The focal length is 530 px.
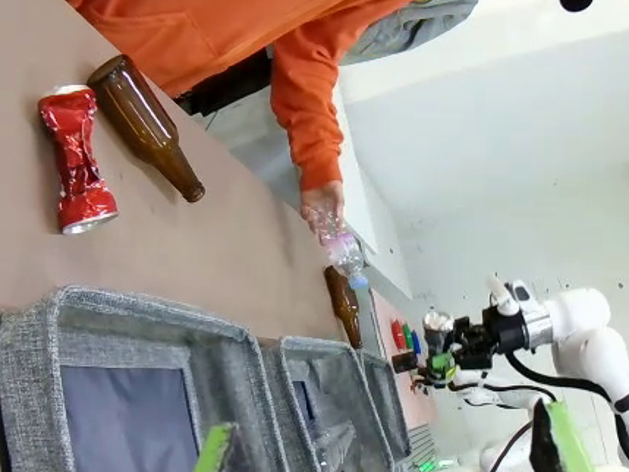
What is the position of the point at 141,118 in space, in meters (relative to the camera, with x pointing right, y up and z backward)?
(-0.180, 0.124, -0.526)

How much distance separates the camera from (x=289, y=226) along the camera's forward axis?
101.9 cm

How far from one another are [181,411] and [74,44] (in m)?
0.390

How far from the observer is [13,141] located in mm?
385

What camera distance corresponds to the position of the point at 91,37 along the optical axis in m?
0.532

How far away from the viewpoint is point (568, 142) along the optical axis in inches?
113.67

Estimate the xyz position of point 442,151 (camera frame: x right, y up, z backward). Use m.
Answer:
(0.714, 0.486, -2.937)

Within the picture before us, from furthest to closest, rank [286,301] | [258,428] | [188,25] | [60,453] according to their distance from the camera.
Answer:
[286,301], [188,25], [258,428], [60,453]

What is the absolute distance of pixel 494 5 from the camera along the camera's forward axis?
216.1 cm

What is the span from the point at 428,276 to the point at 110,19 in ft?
9.705

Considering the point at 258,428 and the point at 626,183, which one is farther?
the point at 626,183

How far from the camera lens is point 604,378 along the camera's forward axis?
0.825 meters

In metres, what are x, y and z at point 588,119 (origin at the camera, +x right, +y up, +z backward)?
(1.542, 0.698, -2.714)

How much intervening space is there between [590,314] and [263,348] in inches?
25.25

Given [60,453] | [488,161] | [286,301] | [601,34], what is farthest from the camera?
[488,161]

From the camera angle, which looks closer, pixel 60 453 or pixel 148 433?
pixel 60 453

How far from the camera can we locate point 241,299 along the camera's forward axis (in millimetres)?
720

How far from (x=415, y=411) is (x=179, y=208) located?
6.157ft

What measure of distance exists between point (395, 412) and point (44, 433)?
94.6 centimetres

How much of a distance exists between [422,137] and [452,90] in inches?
14.00

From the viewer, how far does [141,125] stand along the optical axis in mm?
531

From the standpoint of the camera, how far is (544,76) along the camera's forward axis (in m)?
2.463

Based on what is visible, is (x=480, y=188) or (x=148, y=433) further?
(x=480, y=188)
